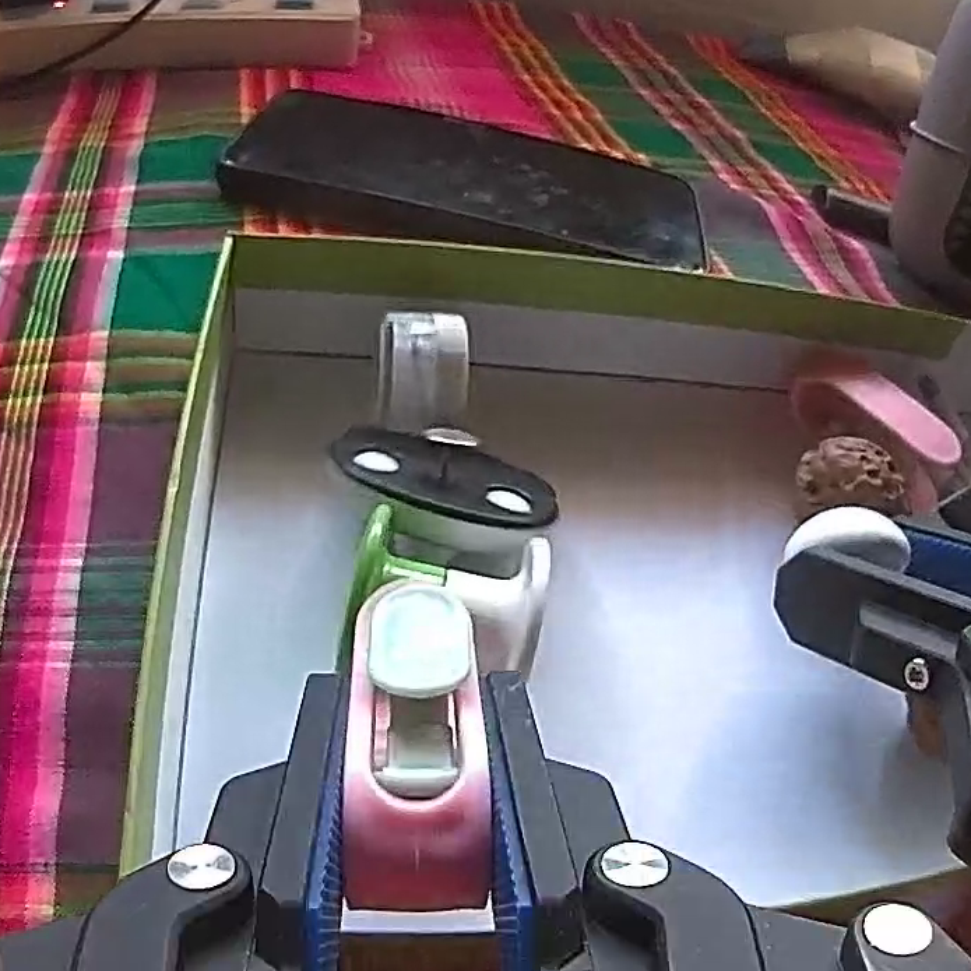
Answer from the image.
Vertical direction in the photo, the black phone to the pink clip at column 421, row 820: down.
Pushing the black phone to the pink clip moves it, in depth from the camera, closer
